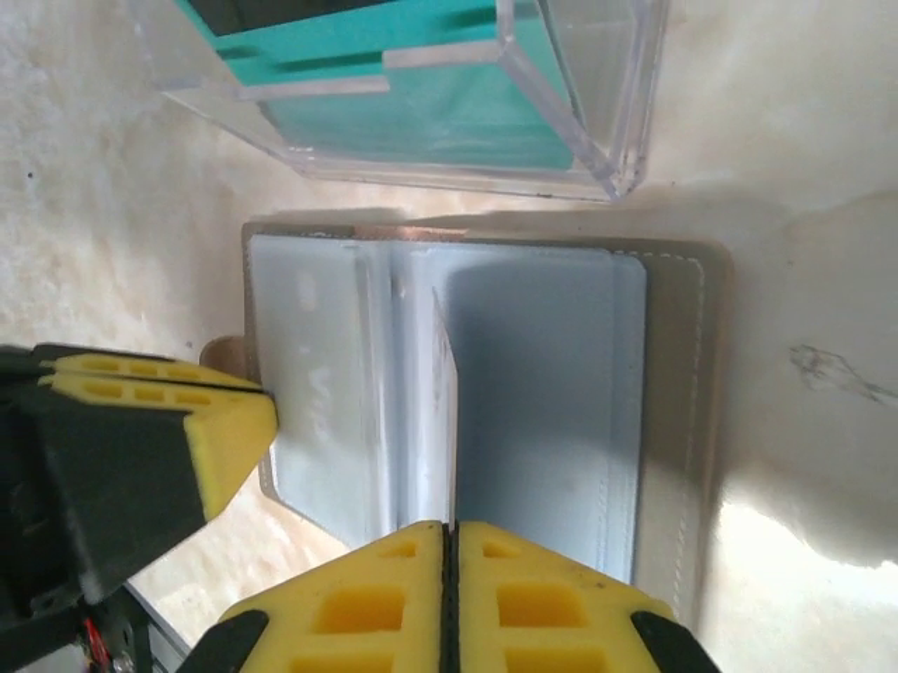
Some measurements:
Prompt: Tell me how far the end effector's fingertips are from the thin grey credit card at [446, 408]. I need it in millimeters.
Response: Approx. 44 millimeters.

